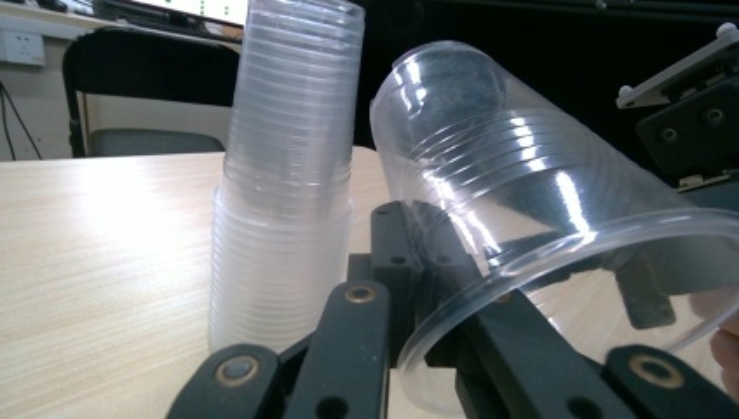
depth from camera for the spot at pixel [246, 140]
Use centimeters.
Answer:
15.9 cm
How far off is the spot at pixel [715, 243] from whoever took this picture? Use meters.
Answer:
0.077 m
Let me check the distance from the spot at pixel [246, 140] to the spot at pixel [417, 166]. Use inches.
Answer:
3.4 in
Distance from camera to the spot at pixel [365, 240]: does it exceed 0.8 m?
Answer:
no
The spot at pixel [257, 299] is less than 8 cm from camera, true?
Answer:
no
